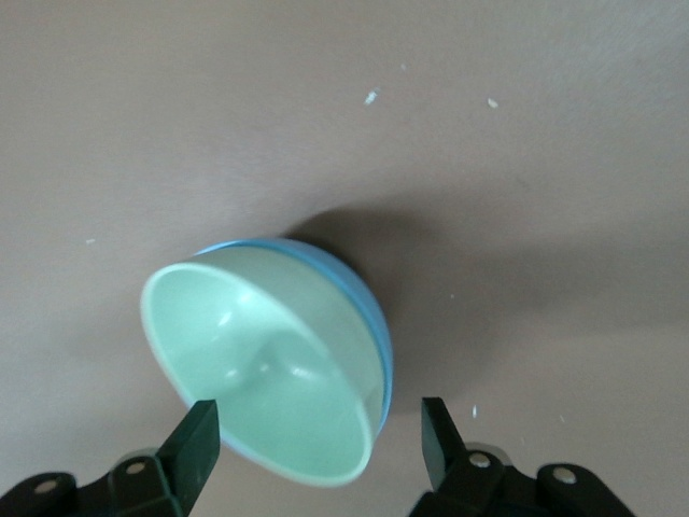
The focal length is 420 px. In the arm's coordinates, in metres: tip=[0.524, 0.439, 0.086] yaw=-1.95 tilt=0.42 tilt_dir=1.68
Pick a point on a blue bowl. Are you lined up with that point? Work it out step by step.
Blue bowl: pixel (369, 312)
Going straight down, the gripper lands at: (383, 318)
Error right in the picture ≈ 0.007 m, ignoring height (the point only appears left of the landing spot because of the viewpoint)
Error up in the picture ≈ 0.026 m
Picture right, in the arm's axes = (cos(yaw), sin(yaw)) = (cos(-1.95), sin(-1.95)) = (-0.370, -0.929)
Picture up, in the arm's axes = (-sin(yaw), cos(yaw)) = (0.929, -0.370)
Move = error right * picture right + error up * picture up = 0.007 * (-0.370, -0.929) + 0.026 * (0.929, -0.370) = (0.022, -0.016) m
New position = tip + move = (0.524, 0.439) + (0.022, -0.016) = (0.546, 0.423) m
Length of the move = sqrt(0.022^2 + (-0.016)^2) = 0.027 m
Lined up (within 0.02 m)? 0.027 >= 0.02, so no
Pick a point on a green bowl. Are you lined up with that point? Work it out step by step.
Green bowl: pixel (264, 361)
Going straight down, the gripper lands at: (383, 318)
Error right in the picture ≈ -0.064 m
Error up in the picture ≈ -0.024 m
Picture right, in the arm's axes = (cos(yaw), sin(yaw)) = (cos(-1.95), sin(-1.95)) = (-0.370, -0.929)
Picture up, in the arm's axes = (-sin(yaw), cos(yaw)) = (0.929, -0.370)
Move = error right * picture right + error up * picture up = -0.064 * (-0.370, -0.929) + (-0.024) * (0.929, -0.370) = (0.001, 0.068) m
New position = tip + move = (0.524, 0.439) + (0.001, 0.068) = (0.525, 0.507) m
Length of the move = sqrt(0.001^2 + 0.068^2) = 0.068 m
Lined up (within 0.02 m)? 0.068 >= 0.02, so no
